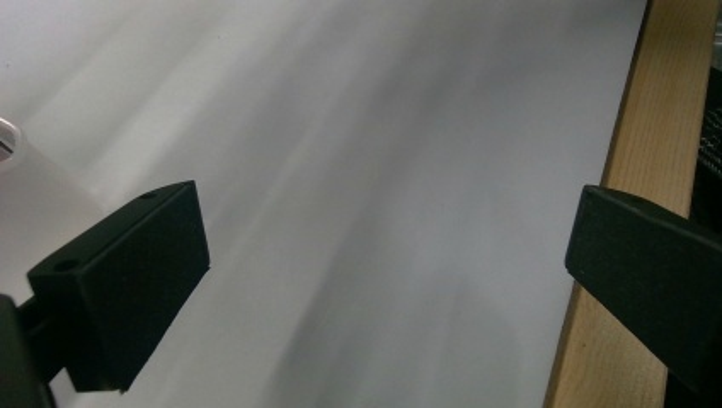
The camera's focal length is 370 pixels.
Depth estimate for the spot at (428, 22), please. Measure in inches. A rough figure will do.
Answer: 8 in
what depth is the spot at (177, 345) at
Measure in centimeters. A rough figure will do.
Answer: 13 cm
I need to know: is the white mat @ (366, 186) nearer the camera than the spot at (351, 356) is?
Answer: no
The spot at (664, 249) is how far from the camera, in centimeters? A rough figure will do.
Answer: 7 cm
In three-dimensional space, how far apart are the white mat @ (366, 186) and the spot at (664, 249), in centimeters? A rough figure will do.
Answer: 10 cm
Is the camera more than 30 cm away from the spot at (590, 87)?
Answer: no
